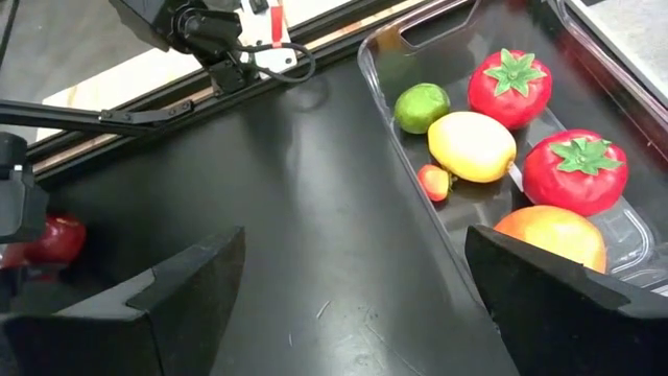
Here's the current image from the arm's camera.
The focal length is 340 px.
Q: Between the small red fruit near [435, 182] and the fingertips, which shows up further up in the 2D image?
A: the small red fruit near [435, 182]
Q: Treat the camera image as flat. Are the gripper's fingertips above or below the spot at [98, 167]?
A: below
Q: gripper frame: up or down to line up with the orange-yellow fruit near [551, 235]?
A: down
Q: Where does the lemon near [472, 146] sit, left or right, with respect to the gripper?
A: right
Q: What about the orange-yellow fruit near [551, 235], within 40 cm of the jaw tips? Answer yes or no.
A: yes
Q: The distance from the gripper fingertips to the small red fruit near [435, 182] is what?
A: 21.1 cm
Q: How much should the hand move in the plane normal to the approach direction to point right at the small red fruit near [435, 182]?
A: 8.2 cm to the right, then 4.6 cm down
